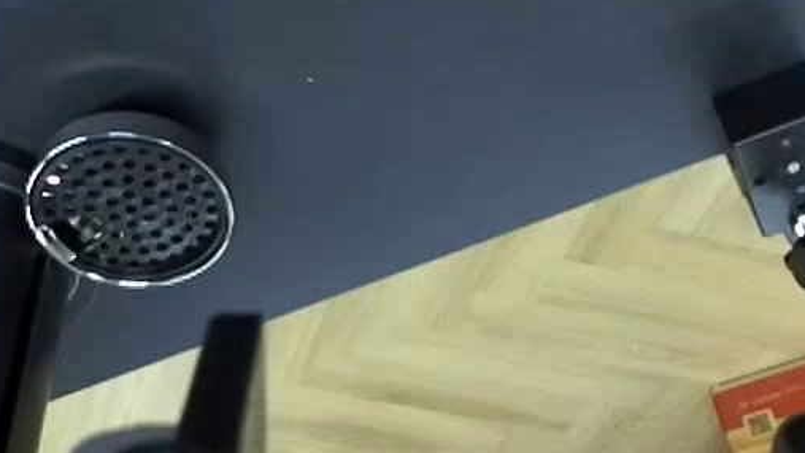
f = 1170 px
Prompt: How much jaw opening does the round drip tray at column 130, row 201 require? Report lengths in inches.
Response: 3.5 in

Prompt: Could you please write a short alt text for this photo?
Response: A tilted view from above of a dark surface with a round, perforated metal-rimmed object on it, beside a pale herringbone-patterned floor.

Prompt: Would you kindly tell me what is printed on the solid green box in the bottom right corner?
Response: The box in that corner is actually red and orange rather than green, and it has what looks like a QR code printed on it.

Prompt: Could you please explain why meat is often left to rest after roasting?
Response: Resting lets the juices settle back through the meat, so less of them run out when it is carved.

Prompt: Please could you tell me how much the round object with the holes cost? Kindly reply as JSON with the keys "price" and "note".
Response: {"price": null, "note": "The photo does not show what it cost, so I can't tell."}

